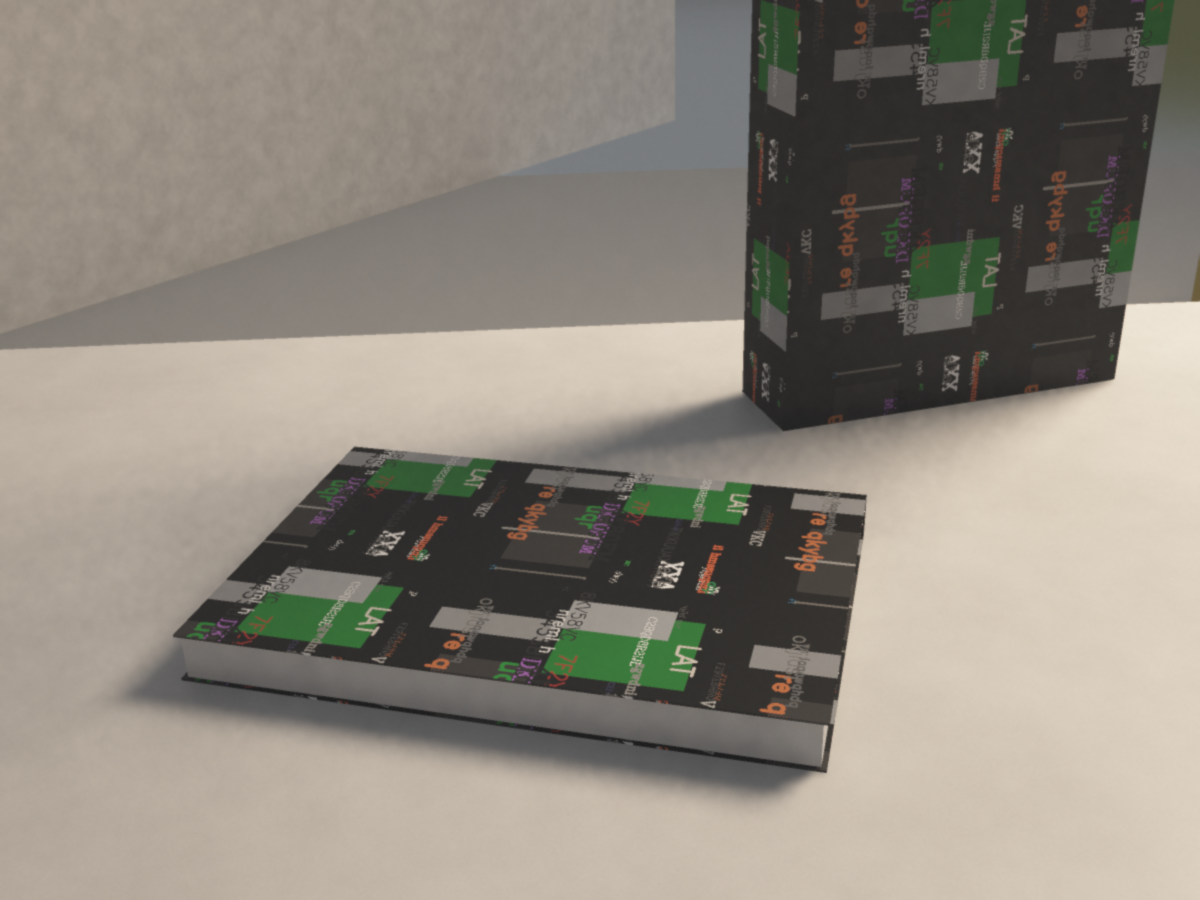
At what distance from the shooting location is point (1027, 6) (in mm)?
610

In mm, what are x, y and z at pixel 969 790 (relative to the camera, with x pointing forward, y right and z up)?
(423, 118, -109)

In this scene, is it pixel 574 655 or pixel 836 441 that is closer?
pixel 574 655

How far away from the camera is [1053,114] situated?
25.11 inches

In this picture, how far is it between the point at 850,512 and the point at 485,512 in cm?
15.2

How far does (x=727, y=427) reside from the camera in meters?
0.674

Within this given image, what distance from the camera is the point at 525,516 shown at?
0.553m

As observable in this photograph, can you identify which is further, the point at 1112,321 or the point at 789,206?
the point at 1112,321

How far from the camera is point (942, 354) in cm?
67.7

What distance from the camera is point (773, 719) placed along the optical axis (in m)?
0.430

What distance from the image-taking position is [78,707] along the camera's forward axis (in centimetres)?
47.4

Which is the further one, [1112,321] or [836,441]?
[1112,321]

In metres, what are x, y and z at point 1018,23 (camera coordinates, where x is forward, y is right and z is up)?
(0.612, 0.193, 0.197)

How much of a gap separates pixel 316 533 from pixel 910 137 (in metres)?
0.327

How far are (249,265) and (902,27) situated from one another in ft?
11.900

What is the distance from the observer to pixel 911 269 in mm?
650

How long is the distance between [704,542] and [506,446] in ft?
0.533

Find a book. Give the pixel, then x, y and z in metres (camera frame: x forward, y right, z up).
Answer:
(551, 604), at (0.491, -0.018, -0.057)
